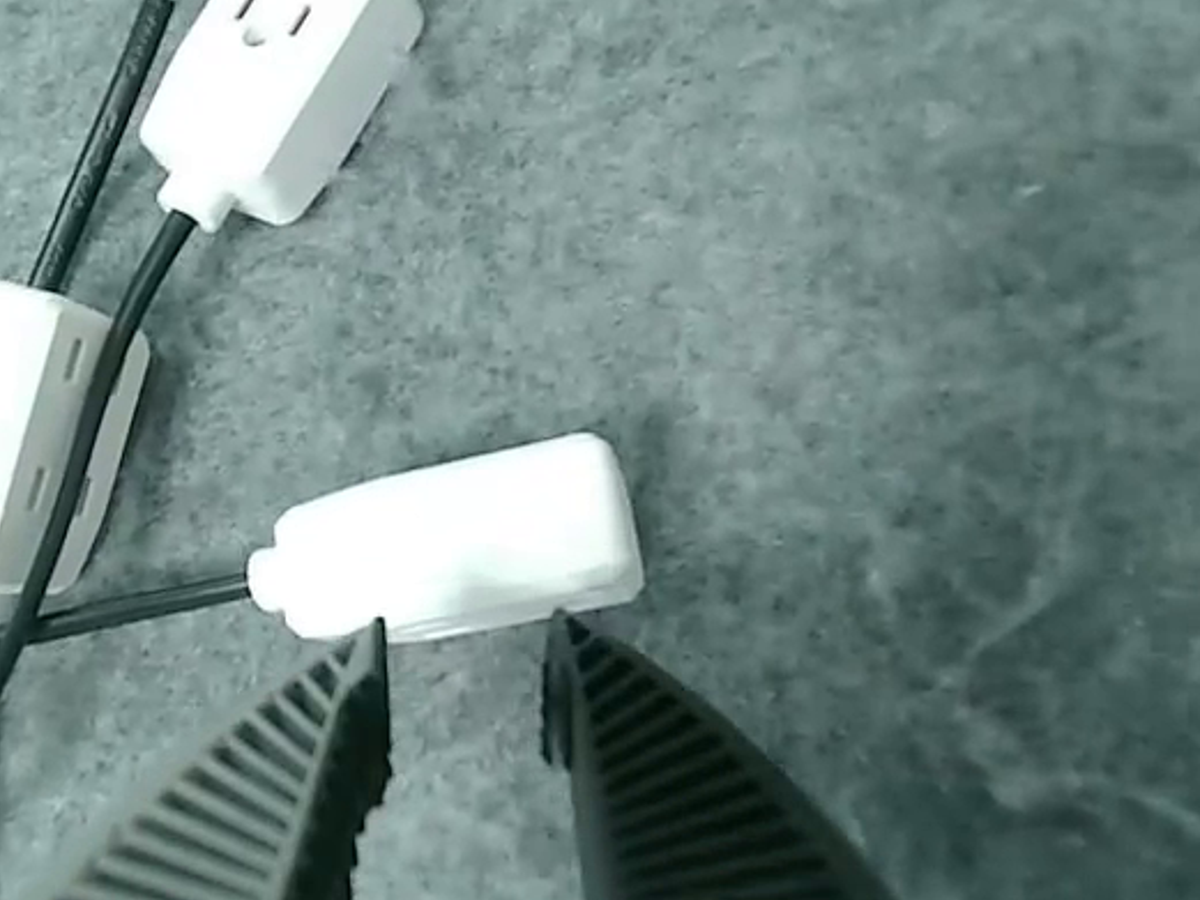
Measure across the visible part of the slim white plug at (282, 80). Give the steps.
Actual size ≈ 3.2 cm
Endpoints: (191, 26), (362, 127)
Size in pixels = √((362 − 191)² + (127 − 26)²) = 199 px
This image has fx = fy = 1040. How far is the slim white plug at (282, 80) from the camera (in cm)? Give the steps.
Depth = focal length × actual size ÷ size in pixels = 1040 × 3.2 ÷ 199 = 16.7 cm
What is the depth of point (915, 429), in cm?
15.5
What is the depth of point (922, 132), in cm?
16.4
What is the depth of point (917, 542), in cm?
15.1
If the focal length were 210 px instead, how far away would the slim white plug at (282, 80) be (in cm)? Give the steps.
Depth = focal length × actual size ÷ size in pixels = 210 × 3.2 ÷ 199 = 3.4 cm
